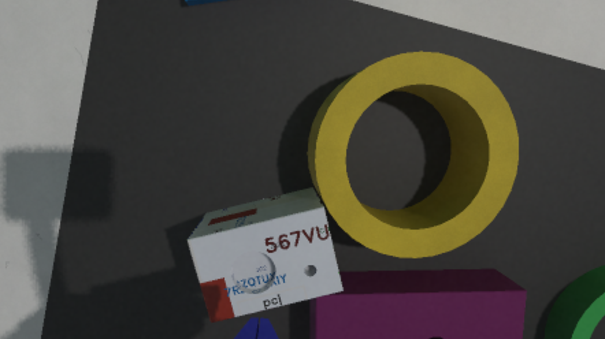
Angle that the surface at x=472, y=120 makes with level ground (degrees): 89
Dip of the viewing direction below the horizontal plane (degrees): 82
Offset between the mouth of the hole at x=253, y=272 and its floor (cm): 0.6
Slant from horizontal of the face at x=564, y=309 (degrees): 90
